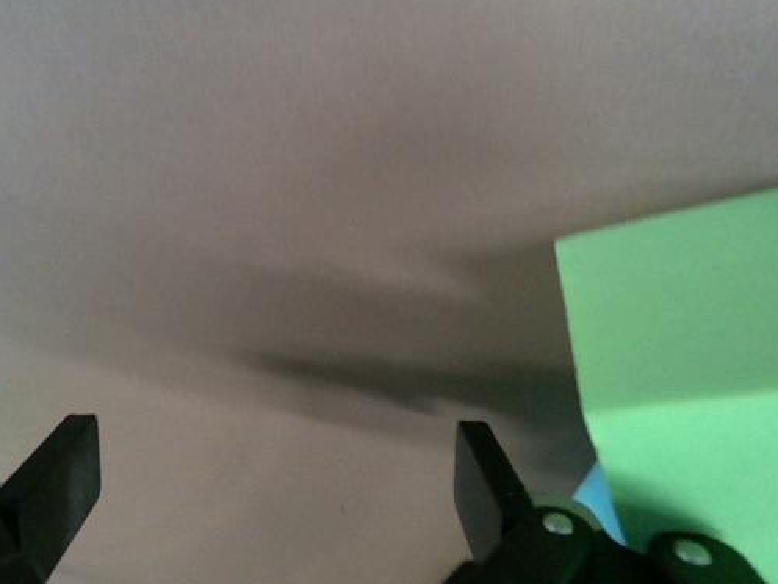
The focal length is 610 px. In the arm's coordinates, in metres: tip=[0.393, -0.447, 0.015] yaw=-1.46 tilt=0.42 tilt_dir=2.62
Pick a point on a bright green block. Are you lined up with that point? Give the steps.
Bright green block: pixel (689, 304)
Spot straight below the gripper: (300, 397)
Gap right in the picture ≈ 0.085 m
Gap up in the picture ≈ 0.064 m
Picture right, in the arm's axes = (cos(yaw), sin(yaw)) = (cos(-1.46), sin(-1.46)) = (0.111, -0.994)
Picture up, in the arm's axes = (-sin(yaw), cos(yaw)) = (0.994, 0.111)
Move = gap right × picture right + gap up × picture up = 0.085 × (0.111, -0.994) + 0.064 × (0.994, 0.111) = (0.073, -0.077) m
Target = tip + move = (0.393, -0.447) + (0.073, -0.077) = (0.466, -0.524) m
Length of the move = √(0.073² + (-0.077)²) = 0.106 m
Lined up (within 0.02 m)? 0.106 ≥ 0.02, so no
